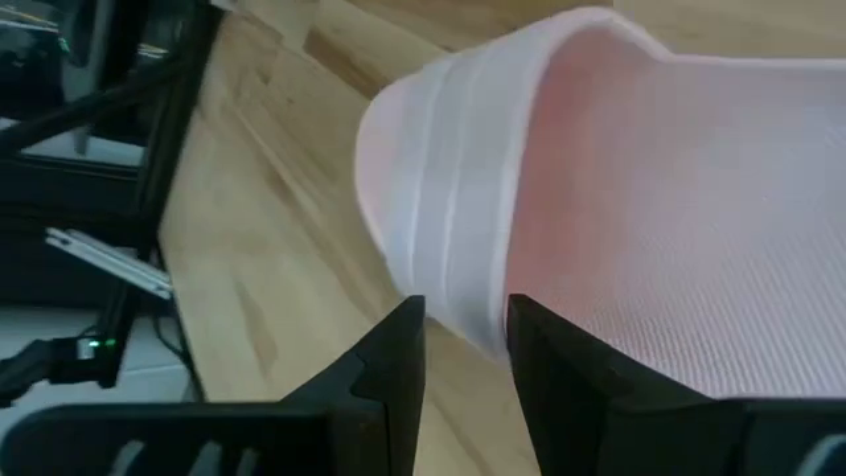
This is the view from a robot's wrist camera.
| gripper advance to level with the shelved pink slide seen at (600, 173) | 5.0 centimeters |
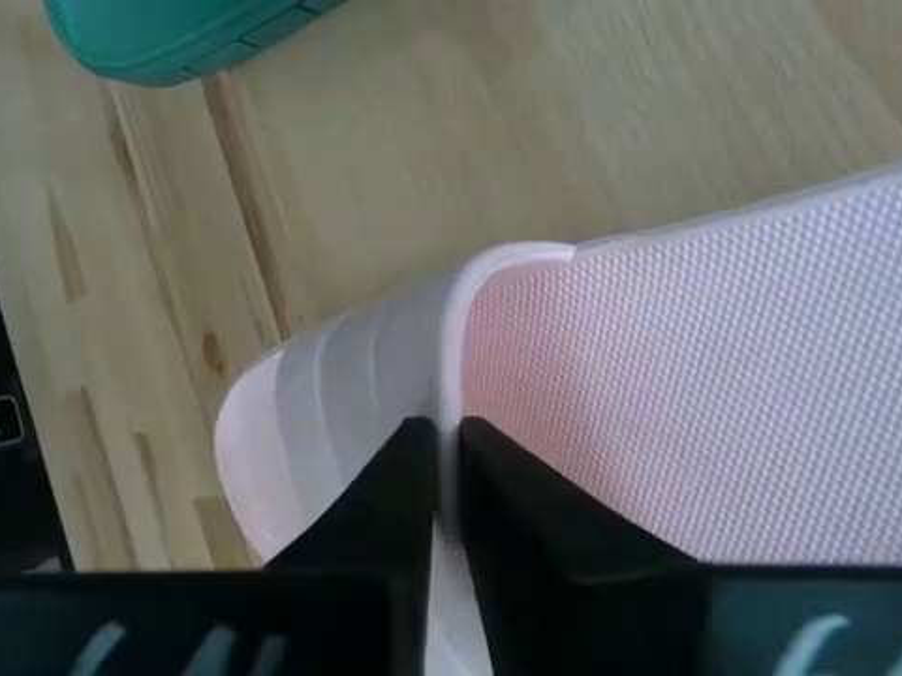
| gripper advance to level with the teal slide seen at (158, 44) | 14.1 centimeters |
